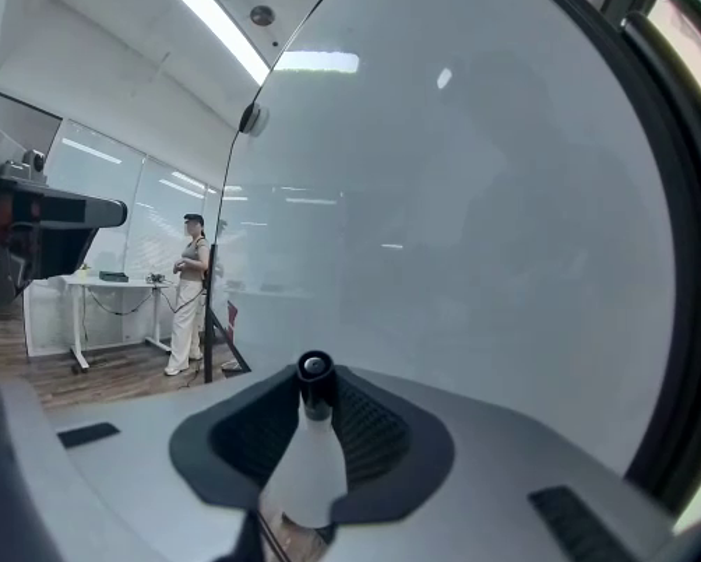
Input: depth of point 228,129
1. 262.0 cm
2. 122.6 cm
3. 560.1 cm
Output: 1
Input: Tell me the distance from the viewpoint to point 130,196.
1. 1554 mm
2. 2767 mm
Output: 1
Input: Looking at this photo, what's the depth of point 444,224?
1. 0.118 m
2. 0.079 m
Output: 1
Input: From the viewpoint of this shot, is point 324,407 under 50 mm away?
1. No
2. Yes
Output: 1
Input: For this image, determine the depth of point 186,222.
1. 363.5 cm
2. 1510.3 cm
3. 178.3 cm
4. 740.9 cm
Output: 3
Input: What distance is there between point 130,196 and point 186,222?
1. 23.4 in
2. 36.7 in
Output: 2
